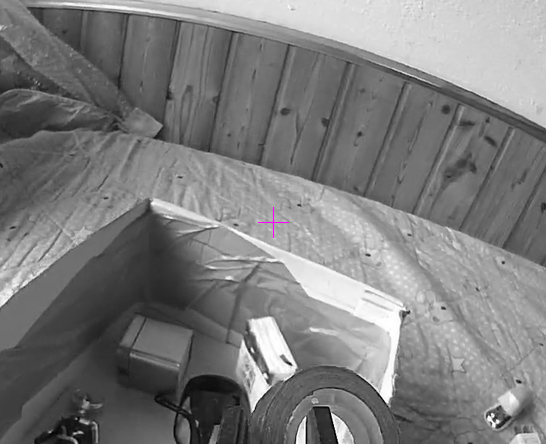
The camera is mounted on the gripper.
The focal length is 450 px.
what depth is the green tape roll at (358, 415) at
4.8 inches.

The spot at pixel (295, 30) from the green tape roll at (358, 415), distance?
25.3 inches.

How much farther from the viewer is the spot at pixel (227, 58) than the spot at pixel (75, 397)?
15.0 inches.

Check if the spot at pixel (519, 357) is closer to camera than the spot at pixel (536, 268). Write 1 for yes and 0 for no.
1

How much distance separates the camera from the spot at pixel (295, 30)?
25.8 inches.

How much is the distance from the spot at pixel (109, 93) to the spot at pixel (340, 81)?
15.2 inches.

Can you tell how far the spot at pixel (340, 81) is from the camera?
26.6 inches.

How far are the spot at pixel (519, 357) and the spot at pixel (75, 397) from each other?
20.0 inches.

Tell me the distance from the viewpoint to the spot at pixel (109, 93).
28.4 inches.

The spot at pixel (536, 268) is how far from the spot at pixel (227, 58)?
25.3 inches.

